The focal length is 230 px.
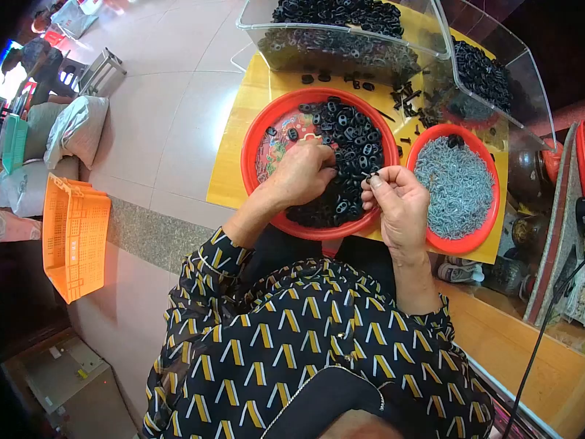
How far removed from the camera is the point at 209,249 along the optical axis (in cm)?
28.2

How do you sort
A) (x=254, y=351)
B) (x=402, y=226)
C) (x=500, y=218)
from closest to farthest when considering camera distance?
(x=254, y=351) < (x=402, y=226) < (x=500, y=218)

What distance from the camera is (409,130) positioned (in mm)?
333

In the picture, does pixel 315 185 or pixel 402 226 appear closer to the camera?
pixel 402 226

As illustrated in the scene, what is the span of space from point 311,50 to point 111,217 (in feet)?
4.174

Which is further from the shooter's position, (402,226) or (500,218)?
(500,218)

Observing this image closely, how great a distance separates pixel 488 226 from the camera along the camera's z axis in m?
0.322

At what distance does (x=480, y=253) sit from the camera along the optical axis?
0.334 m

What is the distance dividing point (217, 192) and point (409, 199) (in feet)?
0.977

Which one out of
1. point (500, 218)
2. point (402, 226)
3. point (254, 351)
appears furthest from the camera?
point (500, 218)

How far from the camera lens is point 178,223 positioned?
91.5 cm

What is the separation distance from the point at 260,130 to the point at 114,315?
4.727 feet

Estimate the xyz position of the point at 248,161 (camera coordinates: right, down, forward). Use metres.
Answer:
(-0.068, -0.089, 0.337)

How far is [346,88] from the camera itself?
34.1 centimetres

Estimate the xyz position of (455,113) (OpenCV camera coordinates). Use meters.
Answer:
(0.311, -0.208, 0.314)

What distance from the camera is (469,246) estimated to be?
33.0cm

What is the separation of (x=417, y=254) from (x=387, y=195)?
81 millimetres

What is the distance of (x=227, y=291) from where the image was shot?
0.311 metres

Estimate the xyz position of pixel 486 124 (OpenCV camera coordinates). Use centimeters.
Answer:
(40.0, -20.0, 30.6)

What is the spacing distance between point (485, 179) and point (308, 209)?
0.348 m

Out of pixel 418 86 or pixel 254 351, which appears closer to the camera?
pixel 254 351

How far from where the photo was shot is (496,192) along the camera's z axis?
1.012 ft

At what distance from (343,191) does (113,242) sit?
1.285m
